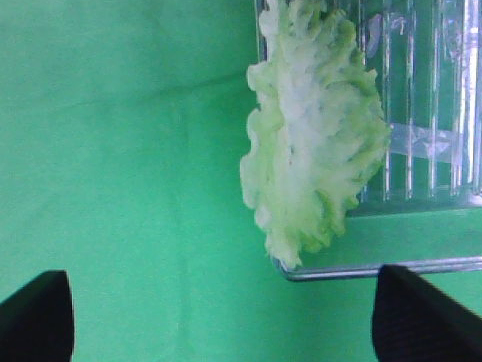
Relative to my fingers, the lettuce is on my right.
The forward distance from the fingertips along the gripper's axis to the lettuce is 0.115 metres.
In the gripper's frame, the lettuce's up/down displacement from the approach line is 0.003 metres up.
